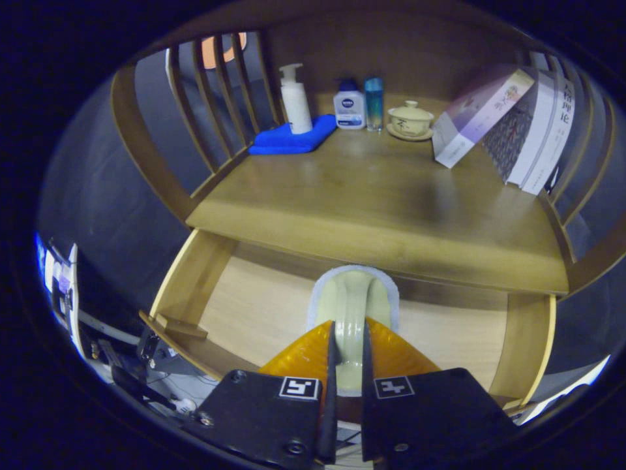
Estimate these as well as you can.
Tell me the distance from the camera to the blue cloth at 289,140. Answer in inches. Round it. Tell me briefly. Roughly 13 in.
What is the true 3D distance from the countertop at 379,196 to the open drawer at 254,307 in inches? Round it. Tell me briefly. Roughly 10 in.
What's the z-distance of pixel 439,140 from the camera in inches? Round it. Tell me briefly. Somewhere near 10 in.
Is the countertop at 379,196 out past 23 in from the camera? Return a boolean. False
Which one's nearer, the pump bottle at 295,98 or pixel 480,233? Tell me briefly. Going with pixel 480,233.
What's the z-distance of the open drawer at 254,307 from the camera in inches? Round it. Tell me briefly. 12 in, roughly.
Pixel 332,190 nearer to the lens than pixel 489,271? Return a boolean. False
